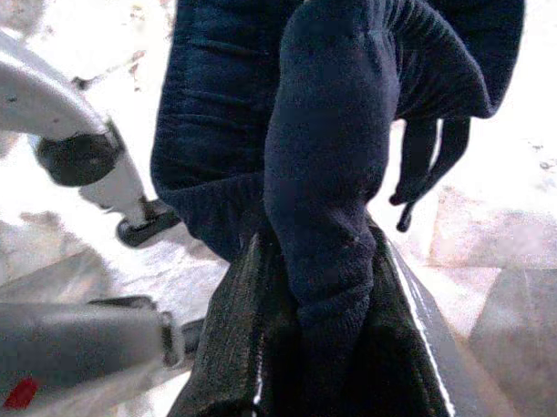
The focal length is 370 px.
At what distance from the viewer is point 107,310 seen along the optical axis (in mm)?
332

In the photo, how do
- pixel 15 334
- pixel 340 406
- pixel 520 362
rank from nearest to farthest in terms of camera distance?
1. pixel 340 406
2. pixel 15 334
3. pixel 520 362

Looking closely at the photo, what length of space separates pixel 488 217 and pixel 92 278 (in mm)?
829

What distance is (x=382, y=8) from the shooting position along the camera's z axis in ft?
0.218

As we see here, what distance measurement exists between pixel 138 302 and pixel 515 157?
0.821 meters

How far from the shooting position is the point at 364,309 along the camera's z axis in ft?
0.203

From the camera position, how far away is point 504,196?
78.4 cm

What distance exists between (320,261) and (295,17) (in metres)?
0.043

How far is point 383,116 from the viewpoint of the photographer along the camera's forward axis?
6.5 centimetres

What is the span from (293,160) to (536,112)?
1.009m

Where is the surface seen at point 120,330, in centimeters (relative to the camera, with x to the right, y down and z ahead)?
(-14.2, 11.0, 33.2)

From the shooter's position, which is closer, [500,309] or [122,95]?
[500,309]

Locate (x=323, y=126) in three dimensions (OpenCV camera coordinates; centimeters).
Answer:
(0.8, -1.4, 6.2)

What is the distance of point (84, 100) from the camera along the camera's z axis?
40.8 centimetres

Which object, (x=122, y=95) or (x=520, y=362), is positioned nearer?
(x=520, y=362)

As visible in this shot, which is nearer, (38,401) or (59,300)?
(38,401)

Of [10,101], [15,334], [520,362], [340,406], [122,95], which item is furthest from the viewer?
[122,95]

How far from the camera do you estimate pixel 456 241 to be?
0.756 metres

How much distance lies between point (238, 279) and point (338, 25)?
1.87 inches

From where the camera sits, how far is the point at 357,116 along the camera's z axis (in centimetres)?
6.2

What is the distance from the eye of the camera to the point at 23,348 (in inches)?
9.28

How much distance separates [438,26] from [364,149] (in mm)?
39

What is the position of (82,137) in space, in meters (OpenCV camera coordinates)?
(-0.220, -0.080, 0.411)
